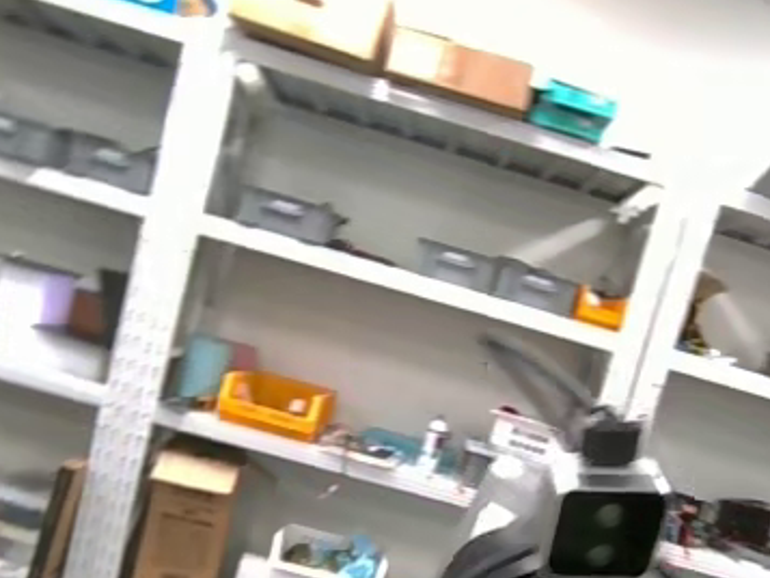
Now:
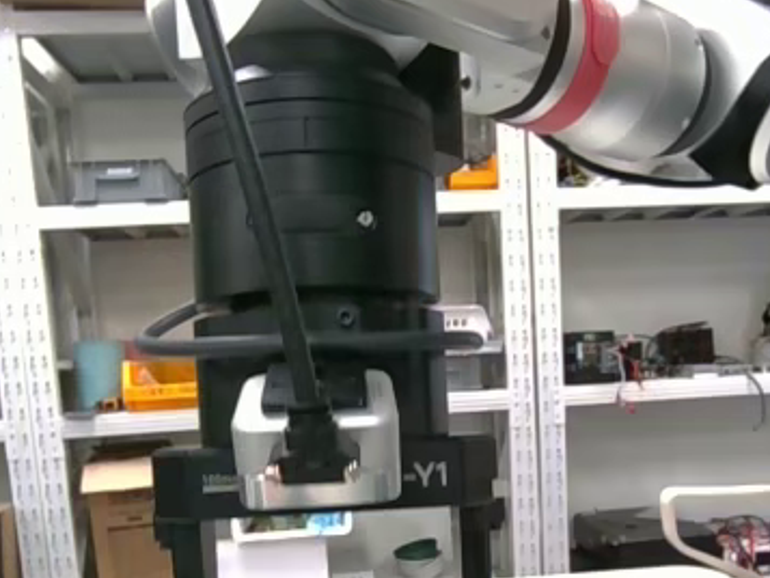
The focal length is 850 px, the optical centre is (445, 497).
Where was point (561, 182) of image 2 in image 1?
[679, 344]
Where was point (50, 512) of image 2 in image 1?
[118, 481]
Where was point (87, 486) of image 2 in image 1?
[158, 472]
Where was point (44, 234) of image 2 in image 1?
[200, 237]
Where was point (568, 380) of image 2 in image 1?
hidden
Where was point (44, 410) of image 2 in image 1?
[144, 391]
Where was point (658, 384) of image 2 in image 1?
[704, 556]
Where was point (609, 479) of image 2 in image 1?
out of view
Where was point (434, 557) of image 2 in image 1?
out of view
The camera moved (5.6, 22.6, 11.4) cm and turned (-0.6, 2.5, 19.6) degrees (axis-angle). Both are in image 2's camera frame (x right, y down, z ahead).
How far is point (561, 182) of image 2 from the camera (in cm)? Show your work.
Same point in image 1: (679, 344)
Lens distortion: small
With the camera's turn undone = (679, 344) rotated by (0.6, -2.5, -19.6) degrees = (575, 273)
Shift in y = 273 − 182 = 91 px
Pixels from centre = 273 − 497 = -224 px
Depth = (focal length × move down − pixels from centre × move ahead) / shift = (850 × 22.6 − (-224) × 11.4) / 91 = (19210 − (-2553.6)) / 91 = 21763.6 / 91 = 239.2 cm
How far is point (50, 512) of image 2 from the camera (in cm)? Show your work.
Same point in image 1: (118, 481)
Lens distortion: small
With the camera's turn undone = (118, 481) rotated by (0.6, -2.5, -19.6) degrees = (88, 591)
Shift in y = 591 − 512 = 79 px
Pixels from centre = 591 − 497 = 94 px
Depth = (focal length × move down − pixels from centre × move ahead) / shift = (850 × 22.6 − 94 × 11.4) / 79 = (19210 − 1071.6) / 79 = 18138.4 / 79 = 229.6 cm
